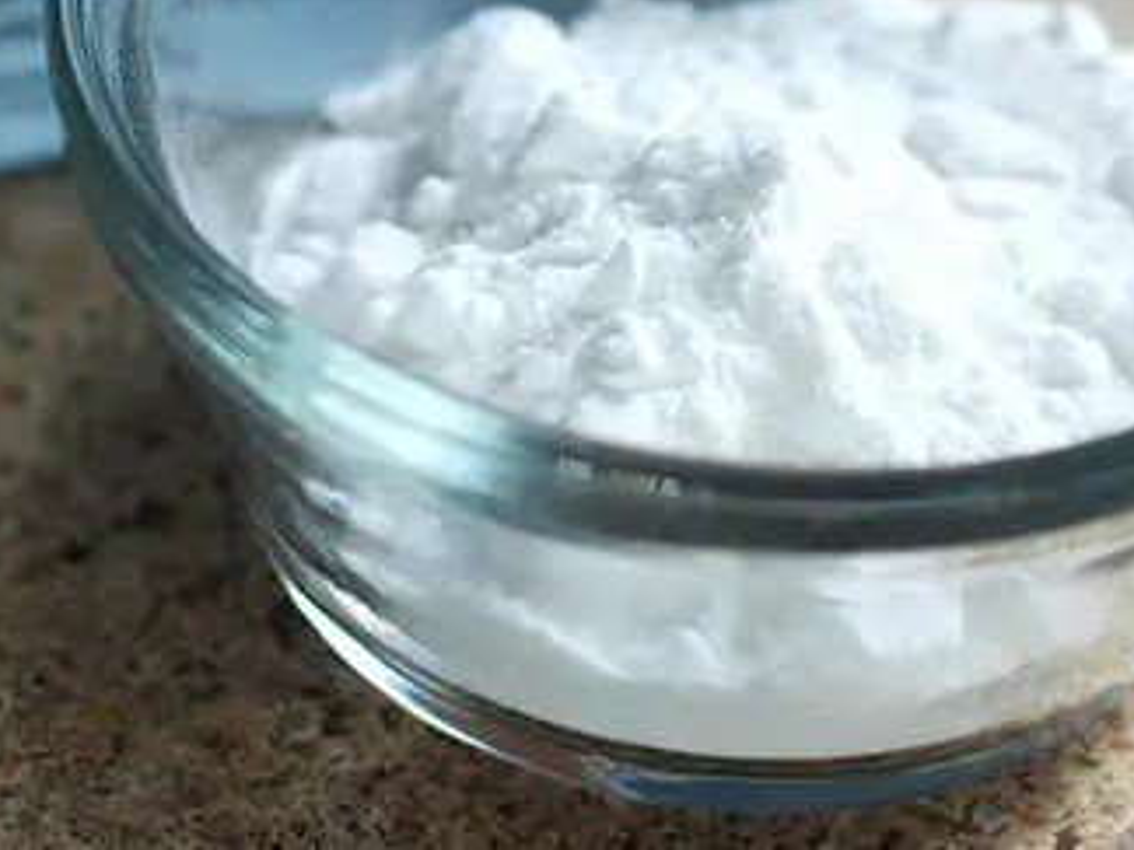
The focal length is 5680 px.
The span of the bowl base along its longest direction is 5.0 cm.
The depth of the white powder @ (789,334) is 34.1 cm.
